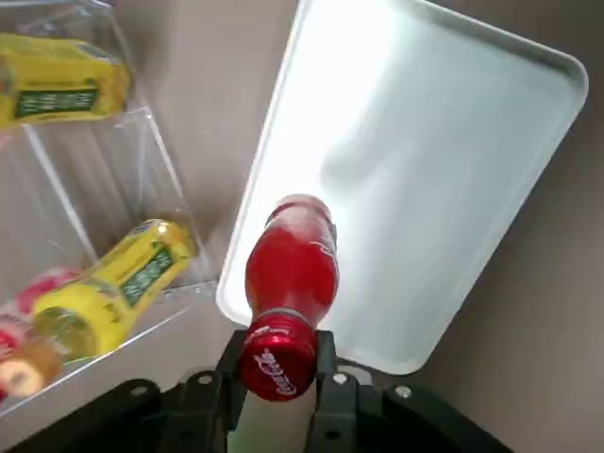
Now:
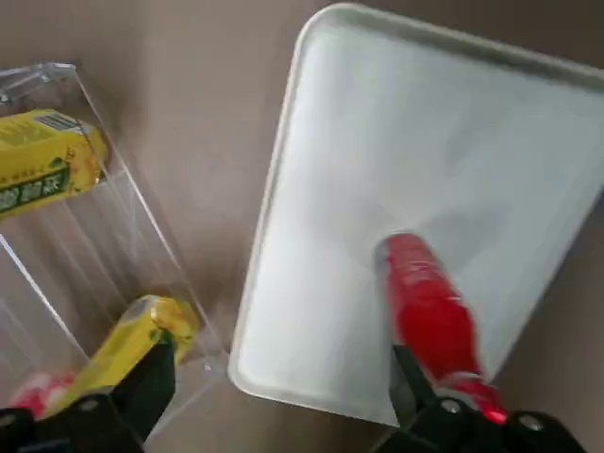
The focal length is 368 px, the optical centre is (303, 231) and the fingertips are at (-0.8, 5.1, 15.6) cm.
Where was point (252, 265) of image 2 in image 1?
[245, 202]
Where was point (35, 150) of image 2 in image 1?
[75, 67]
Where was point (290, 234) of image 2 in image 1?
[279, 178]
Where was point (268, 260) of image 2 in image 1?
[259, 199]
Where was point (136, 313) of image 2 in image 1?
[141, 230]
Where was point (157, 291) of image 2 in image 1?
[161, 216]
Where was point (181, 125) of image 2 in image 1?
[196, 70]
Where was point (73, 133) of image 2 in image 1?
[103, 62]
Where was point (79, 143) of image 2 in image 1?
[107, 72]
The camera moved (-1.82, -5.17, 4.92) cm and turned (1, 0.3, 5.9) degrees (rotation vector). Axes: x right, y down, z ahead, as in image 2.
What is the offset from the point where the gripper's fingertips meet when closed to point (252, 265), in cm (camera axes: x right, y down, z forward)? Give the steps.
Same point in image 1: (245, 202)
Lens distortion: small
With the camera's turn undone = (245, 202) rotated by (-1, -0.3, -5.9) degrees = (241, 215)
Disparity in y = 215 - 265 = -50 px
Pixels from centre = 215 - 231 = -16 px
Depth = (focal length * move down - pixels from centre * move ahead) / disparity = (368 * (-5.17) - (-16) * 4.92) / (-50) = (-1902.56 - (-78.72)) / (-50) = -1823.84 / (-50) = 36.5 cm
Right of the camera = (x - centre x) * depth / focal length = (252 - 303) * 36.5 / 368 = -5.1 cm
Down from the camera = (y - centre y) * depth / focal length = (265 - 231) * 36.5 / 368 = 3.4 cm
From the fingertips = (right, down, depth) - fingertips = (-5.1, 3.4, 36.5) - (-0.8, 5.1, 15.6) = (-4.3, -1.7, 20.9) cm
Is that point where the fingertips would close? no
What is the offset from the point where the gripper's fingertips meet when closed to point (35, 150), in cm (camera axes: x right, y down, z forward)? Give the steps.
Same point in image 1: (75, 67)
Lens distortion: small
With the camera's turn undone = (75, 67) rotated by (-1, -0.3, -5.9) degrees = (59, 98)
Disparity in y = 98 - 150 = -52 px
Pixels from centre = 98 - 231 = -133 px
Depth = (focal length * move down - pixels from centre * move ahead) / disparity = (368 * (-5.17) - (-133) * 4.92) / (-52) = (-1902.56 - (-654.36)) / (-52) = -1248.2 / (-52) = 24.0 cm
Right of the camera ~ -17.7 cm
Down from the camera ~ -5.4 cm
From the fingertips = (right, down, depth) - fingertips = (-17.7, -5.4, 24.0) - (-0.8, 5.1, 15.6) = (-16.9, -10.5, 8.4) cm
Is that point where the fingertips would close? no
